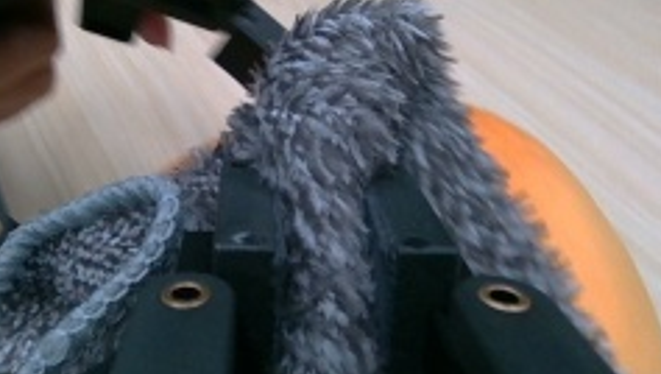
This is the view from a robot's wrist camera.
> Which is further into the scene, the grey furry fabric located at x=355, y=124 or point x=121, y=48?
point x=121, y=48
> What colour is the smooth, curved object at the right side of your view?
It is orange.
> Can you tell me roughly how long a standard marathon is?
A standard marathon is about 42.2 kilometres long.
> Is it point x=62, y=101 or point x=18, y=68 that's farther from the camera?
point x=62, y=101
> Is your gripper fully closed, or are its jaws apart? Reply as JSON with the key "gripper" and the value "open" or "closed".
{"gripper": "open"}
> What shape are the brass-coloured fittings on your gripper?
They are round rings with a hole in the middle.
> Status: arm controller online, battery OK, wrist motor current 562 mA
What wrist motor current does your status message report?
The wrist motor current is reported as 562 mA.
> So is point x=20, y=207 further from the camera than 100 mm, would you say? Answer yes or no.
yes
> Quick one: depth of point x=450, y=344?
69 mm
